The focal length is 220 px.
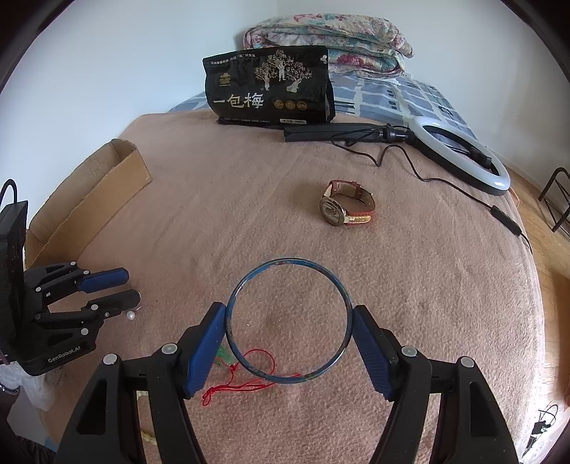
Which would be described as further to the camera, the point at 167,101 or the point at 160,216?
the point at 167,101

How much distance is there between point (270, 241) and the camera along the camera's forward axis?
0.696 feet

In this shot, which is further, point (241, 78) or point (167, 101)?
point (167, 101)

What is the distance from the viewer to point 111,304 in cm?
14.1

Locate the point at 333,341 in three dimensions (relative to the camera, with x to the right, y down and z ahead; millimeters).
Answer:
(36, 72, 155)

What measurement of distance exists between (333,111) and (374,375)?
0.390 metres

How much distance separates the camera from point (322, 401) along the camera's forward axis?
13.0 centimetres

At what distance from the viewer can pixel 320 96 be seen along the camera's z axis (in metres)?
0.272

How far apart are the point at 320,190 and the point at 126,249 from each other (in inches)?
9.80

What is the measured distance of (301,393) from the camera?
0.134 metres

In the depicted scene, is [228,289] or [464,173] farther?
[464,173]

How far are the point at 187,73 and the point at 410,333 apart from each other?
959 millimetres

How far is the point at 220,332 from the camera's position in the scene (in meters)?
0.097

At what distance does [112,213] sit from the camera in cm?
25.0

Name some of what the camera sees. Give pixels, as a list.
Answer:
- thin blue bangle [289, 260]
- red cord [242, 388]
- ring light [463, 157]
- watch [347, 207]
- folded quilt [331, 39]

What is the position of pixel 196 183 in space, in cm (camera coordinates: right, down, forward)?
(-12.5, -8.8, 27.4)

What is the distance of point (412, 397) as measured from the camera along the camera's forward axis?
4.5cm

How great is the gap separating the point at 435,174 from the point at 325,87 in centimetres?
21.3
